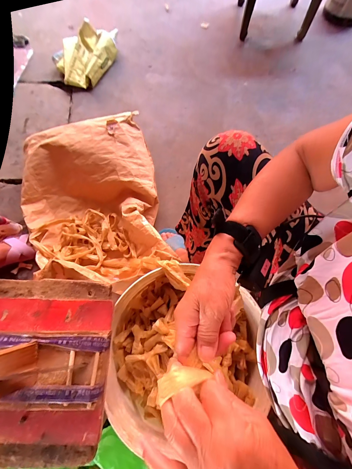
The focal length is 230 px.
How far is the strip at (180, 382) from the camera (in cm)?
23.1
